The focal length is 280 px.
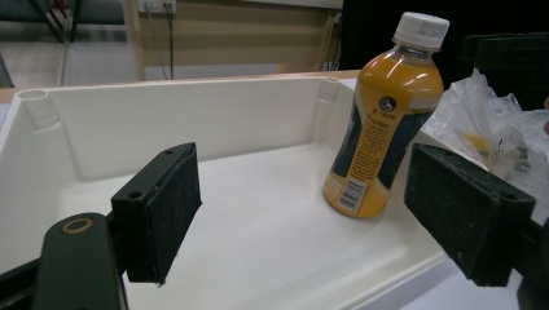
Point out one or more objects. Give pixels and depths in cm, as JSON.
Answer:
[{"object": "bottle", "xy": [382, 123], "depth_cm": 20.3}]

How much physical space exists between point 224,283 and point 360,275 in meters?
0.10

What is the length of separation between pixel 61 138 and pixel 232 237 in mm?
157

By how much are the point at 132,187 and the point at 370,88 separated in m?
0.17

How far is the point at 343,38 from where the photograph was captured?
1586mm

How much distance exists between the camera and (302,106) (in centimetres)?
32.7

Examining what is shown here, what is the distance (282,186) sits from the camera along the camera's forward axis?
0.918ft

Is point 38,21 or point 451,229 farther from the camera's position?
point 38,21

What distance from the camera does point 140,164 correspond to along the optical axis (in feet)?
0.88

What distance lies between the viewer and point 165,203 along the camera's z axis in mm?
73

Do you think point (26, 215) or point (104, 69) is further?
point (104, 69)

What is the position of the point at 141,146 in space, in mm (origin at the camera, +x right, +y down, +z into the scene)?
(-123, -8, 260)

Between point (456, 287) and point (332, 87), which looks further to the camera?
point (332, 87)

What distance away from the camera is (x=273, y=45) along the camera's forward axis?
173.6 cm

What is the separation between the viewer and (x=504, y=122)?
345mm

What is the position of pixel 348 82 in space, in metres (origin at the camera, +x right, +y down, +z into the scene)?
(0.153, -0.151, 0.578)

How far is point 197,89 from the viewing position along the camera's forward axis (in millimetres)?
261

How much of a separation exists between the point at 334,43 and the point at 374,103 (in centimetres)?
183.7
